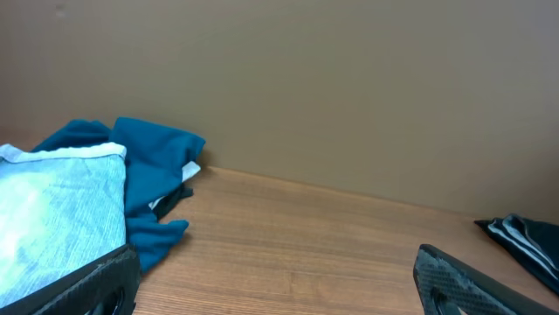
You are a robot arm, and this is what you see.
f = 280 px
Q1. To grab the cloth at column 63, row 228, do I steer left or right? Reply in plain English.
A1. With respect to the fingers, the cloth at column 63, row 228 is located on the left.

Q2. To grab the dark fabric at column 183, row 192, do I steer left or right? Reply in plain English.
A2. With respect to the fingers, the dark fabric at column 183, row 192 is located on the left.

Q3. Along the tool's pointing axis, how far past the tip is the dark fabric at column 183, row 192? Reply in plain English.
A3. Moving straight along its axis, the tool tip reaches the level of the dark fabric at column 183, row 192 after 34.4 cm.

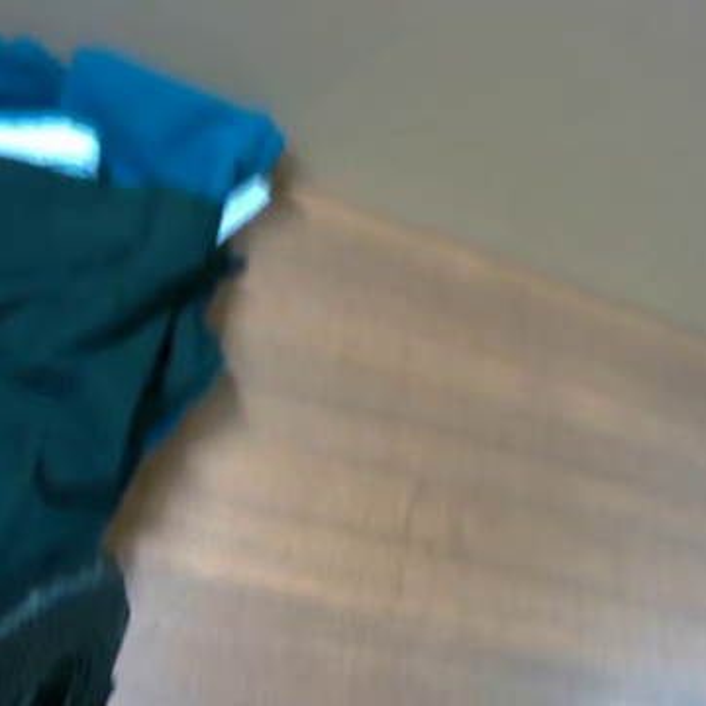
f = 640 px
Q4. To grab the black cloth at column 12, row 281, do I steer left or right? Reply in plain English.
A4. With respect to the fingers, the black cloth at column 12, row 281 is located on the left.

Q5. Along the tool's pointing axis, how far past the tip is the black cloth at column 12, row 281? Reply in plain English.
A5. Moving straight along its axis, the tool tip reaches the level of the black cloth at column 12, row 281 after 26.3 cm.

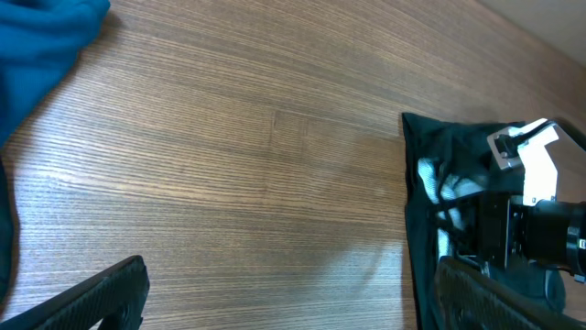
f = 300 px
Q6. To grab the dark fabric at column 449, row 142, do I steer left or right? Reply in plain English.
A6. With respect to the fingers, the dark fabric at column 449, row 142 is located on the right.

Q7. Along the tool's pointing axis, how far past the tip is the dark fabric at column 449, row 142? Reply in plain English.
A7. Moving straight along its axis, the tool tip reaches the level of the dark fabric at column 449, row 142 after 29.5 cm.

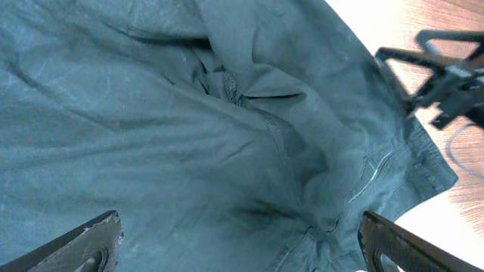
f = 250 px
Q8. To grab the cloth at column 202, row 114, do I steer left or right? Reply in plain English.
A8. With respect to the fingers, the cloth is located on the left.

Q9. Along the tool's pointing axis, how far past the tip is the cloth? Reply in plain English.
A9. Moving straight along its axis, the tool tip reaches the level of the cloth after 18.5 cm.

